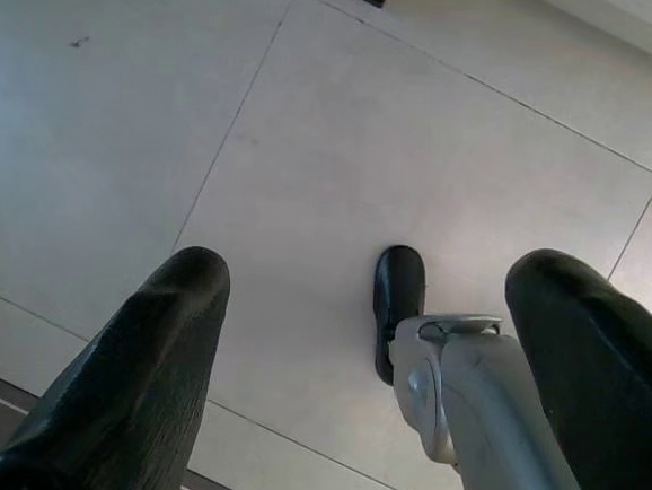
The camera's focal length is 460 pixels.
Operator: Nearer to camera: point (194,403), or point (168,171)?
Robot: point (194,403)
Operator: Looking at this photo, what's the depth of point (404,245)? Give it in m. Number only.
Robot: 0.631
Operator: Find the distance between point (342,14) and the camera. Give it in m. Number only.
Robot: 0.627
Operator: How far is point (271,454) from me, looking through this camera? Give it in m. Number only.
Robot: 0.667
